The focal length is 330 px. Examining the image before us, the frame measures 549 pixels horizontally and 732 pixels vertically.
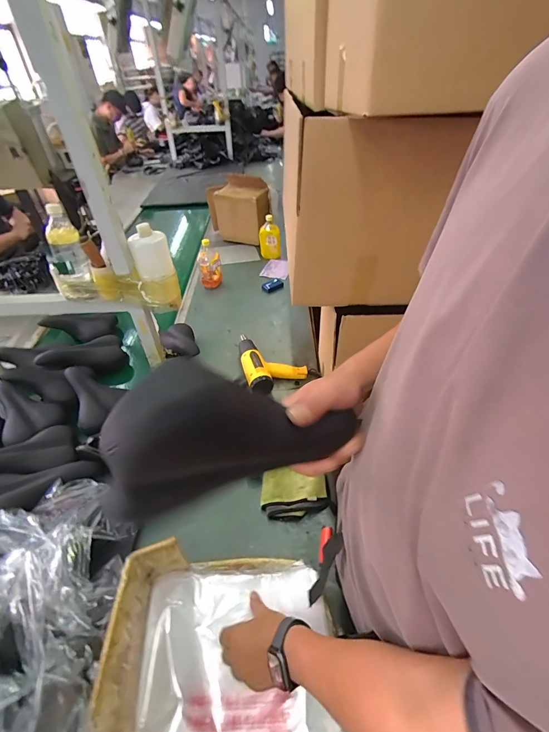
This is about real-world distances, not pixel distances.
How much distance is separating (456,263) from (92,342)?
1167mm

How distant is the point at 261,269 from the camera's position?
1.62 m

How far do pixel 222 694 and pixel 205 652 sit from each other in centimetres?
6.0

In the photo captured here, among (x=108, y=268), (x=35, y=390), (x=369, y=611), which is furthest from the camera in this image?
(x=35, y=390)

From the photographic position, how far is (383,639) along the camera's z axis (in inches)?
14.38

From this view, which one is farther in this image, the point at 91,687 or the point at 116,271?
the point at 116,271

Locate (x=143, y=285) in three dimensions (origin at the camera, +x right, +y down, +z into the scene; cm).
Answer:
(-33.9, -20.9, 86.7)

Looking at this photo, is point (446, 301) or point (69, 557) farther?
point (69, 557)

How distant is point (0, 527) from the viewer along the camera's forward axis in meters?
0.64

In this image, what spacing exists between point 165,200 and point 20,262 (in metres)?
1.23

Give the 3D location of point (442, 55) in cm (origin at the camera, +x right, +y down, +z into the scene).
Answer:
(21.4, -39.4, 42.5)

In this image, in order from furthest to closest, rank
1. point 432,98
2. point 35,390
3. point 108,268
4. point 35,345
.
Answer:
point 35,345 → point 35,390 → point 108,268 → point 432,98

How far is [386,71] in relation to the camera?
422mm

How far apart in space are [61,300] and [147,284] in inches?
10.19

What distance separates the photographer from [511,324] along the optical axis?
0.568 ft

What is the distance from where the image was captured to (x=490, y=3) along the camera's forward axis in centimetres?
39.8

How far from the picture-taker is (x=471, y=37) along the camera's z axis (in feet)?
1.37

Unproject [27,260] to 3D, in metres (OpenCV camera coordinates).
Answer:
(-1.217, -0.516, 1.643)

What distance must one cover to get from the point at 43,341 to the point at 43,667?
1.16 meters

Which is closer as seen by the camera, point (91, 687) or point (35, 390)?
point (91, 687)

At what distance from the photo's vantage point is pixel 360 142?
1.881ft

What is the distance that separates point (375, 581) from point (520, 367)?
29.0 cm

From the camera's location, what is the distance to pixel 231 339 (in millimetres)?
1215
